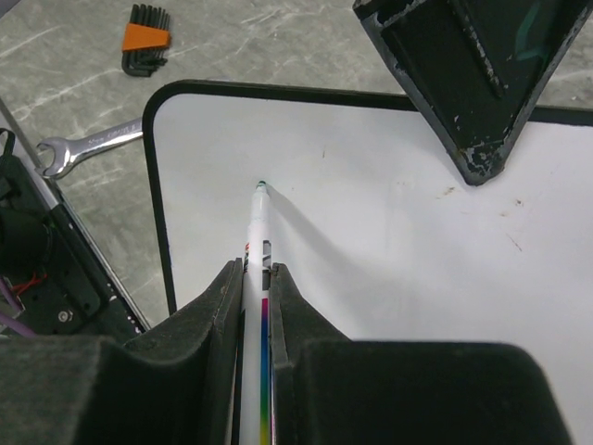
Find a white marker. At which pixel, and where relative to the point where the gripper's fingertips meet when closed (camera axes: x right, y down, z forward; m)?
[256, 241], offset (-0.001, -0.011, 0.002)

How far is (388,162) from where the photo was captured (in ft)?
0.560

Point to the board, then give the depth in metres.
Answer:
[411,250], 0.188 metres

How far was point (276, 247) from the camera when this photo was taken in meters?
0.203

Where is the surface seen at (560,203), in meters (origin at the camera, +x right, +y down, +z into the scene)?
(0.105, -0.008, 0.166)

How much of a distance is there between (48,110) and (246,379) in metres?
0.434

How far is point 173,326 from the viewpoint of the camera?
86 mm

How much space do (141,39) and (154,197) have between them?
0.278 meters

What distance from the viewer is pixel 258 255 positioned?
0.474ft

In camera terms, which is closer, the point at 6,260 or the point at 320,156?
the point at 320,156

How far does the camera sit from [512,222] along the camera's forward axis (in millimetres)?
173

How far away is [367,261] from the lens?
196 millimetres

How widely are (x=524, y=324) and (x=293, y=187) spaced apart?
0.418ft

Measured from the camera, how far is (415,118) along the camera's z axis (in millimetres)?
160

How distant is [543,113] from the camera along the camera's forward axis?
0.152 metres

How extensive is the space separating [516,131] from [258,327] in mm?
114

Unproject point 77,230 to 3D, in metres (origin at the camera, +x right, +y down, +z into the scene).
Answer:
(-0.218, 0.008, 0.386)

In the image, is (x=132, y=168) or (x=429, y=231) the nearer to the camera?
(x=429, y=231)

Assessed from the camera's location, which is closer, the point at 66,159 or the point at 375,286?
the point at 375,286
